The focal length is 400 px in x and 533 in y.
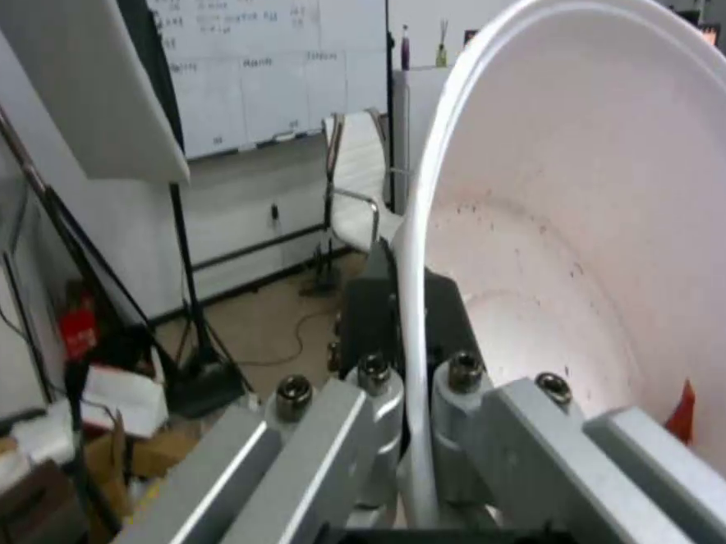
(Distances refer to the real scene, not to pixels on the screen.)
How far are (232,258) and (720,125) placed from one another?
282.2 centimetres

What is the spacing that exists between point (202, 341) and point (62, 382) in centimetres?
61.4

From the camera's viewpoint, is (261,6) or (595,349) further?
(261,6)

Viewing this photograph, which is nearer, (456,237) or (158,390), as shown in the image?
(456,237)

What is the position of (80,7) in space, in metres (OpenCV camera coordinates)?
(-0.799, -0.561, 1.095)

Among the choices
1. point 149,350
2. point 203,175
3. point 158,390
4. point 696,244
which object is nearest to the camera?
point 696,244

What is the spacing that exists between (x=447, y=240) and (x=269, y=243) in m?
2.814

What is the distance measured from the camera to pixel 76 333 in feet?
6.860

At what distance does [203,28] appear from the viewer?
2.314 m

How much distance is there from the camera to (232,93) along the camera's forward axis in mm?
2504

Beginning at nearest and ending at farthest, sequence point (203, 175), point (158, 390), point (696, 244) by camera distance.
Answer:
point (696, 244), point (158, 390), point (203, 175)

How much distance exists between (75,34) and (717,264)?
1492mm

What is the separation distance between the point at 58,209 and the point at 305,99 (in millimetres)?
1579

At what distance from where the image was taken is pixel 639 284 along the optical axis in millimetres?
226

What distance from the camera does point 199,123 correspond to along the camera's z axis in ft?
7.928

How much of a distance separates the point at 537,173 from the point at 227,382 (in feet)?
6.577

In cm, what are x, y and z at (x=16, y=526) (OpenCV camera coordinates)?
(-62.9, 34.8, 70.4)

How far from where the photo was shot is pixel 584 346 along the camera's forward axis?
0.224 metres

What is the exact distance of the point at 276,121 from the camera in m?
2.705

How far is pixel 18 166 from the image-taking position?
2009 mm

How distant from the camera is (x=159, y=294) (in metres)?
2.645

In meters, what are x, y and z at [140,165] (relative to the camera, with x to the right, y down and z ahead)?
(-0.805, -0.290, 1.410)

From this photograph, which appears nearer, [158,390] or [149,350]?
[158,390]
